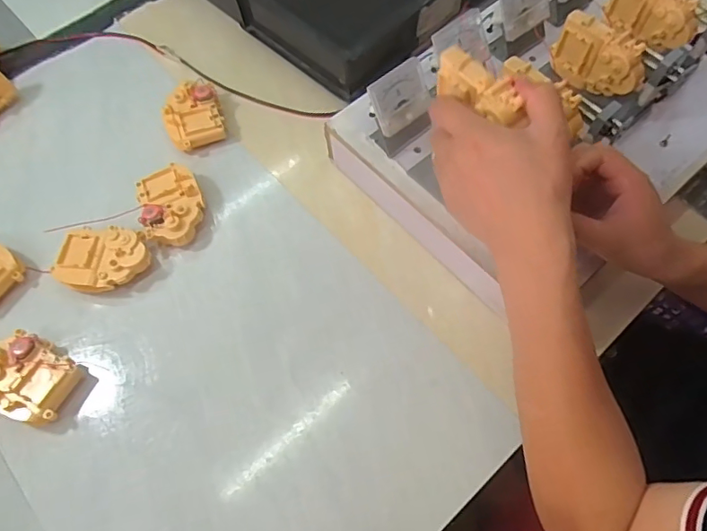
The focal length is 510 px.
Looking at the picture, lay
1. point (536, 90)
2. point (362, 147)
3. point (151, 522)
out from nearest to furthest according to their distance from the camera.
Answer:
1. point (536, 90)
2. point (151, 522)
3. point (362, 147)

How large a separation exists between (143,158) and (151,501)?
1.301 feet

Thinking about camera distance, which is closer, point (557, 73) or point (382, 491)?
point (382, 491)

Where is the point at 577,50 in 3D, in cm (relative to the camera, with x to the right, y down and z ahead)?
(23.9, -23.0, 54.1)

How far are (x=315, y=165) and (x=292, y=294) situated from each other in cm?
17.8

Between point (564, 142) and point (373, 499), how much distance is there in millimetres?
350

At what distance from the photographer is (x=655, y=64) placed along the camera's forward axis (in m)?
0.51

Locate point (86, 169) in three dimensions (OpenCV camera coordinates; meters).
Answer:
(-0.330, -0.119, 0.626)

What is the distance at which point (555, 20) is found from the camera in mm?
612

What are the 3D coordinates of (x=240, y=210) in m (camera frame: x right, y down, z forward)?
(-0.138, -0.067, 0.614)

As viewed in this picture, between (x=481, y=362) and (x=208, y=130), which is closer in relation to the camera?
(x=481, y=362)

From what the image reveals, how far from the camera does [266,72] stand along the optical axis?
0.70m

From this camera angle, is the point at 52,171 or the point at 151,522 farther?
the point at 52,171

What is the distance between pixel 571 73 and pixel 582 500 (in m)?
0.44

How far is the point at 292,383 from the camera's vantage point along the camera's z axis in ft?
1.71

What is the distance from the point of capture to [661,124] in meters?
0.57

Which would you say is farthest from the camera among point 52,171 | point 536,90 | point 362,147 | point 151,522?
point 52,171

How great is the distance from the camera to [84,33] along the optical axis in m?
0.75

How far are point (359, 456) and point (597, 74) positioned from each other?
47.3cm

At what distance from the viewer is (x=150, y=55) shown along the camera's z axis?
0.72 metres

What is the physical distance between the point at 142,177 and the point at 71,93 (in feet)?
0.64

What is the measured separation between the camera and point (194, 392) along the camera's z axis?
52.0cm

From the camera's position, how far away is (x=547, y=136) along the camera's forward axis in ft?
1.18
